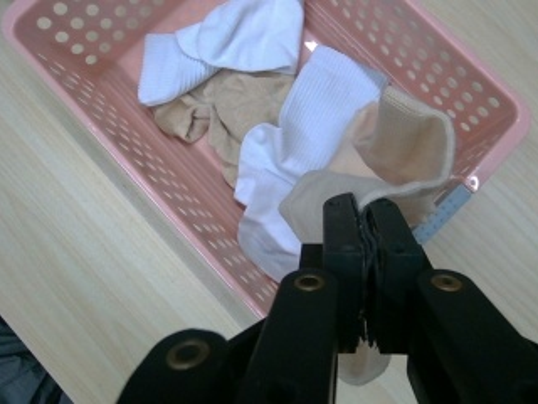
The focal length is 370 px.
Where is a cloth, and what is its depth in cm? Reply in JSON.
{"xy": [246, 39], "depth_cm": 30.5}
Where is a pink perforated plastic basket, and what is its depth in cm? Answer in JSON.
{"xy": [78, 37], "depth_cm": 28.3}
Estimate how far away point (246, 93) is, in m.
0.30
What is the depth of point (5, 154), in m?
0.32
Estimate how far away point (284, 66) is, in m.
0.30
